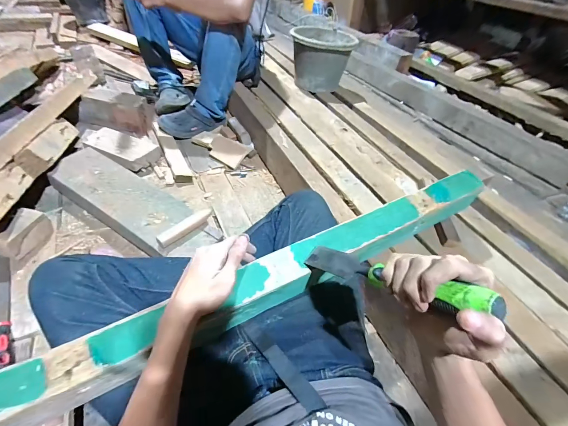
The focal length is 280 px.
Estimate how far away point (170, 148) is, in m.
1.02
